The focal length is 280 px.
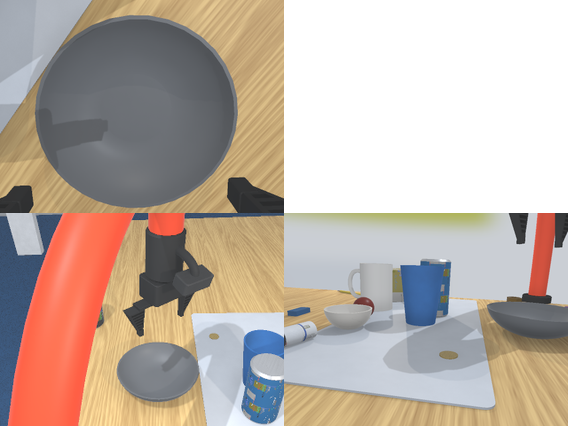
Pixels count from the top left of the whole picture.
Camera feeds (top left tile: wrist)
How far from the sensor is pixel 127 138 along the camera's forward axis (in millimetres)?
280

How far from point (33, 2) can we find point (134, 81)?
11.3 cm

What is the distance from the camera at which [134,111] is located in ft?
0.895

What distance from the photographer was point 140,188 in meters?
0.271

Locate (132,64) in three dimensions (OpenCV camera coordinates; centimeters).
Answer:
(-0.9, -4.0, 25.9)

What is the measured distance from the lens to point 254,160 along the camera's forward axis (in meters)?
0.300

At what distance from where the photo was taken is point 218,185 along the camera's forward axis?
1.003 ft

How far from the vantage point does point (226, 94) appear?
24.1 cm

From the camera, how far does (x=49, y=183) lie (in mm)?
294

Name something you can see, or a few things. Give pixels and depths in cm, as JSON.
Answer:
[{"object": "bowl", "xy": [136, 111], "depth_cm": 27.3}]

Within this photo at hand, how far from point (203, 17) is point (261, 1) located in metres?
0.054

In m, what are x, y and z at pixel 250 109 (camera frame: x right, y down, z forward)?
(0.110, 0.003, 0.283)

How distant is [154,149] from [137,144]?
0.75 inches

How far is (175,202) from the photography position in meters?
0.309
